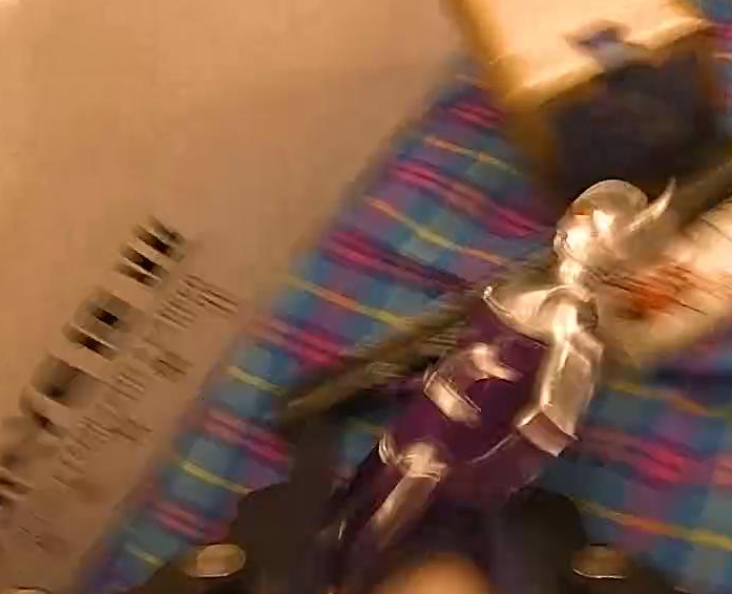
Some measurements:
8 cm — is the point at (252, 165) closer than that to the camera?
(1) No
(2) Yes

1

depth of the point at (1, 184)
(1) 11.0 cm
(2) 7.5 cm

1

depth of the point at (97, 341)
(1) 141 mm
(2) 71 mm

1

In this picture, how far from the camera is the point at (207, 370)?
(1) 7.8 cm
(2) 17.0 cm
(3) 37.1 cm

2

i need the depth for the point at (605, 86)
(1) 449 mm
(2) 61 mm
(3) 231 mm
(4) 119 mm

4

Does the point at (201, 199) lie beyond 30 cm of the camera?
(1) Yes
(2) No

2

